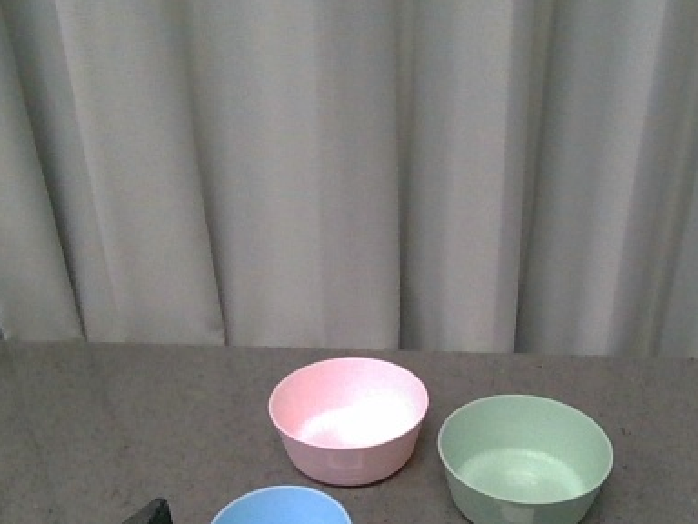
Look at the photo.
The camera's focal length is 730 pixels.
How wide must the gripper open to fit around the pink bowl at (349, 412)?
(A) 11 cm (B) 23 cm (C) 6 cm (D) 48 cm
A

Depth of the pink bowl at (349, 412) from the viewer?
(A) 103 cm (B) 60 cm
B

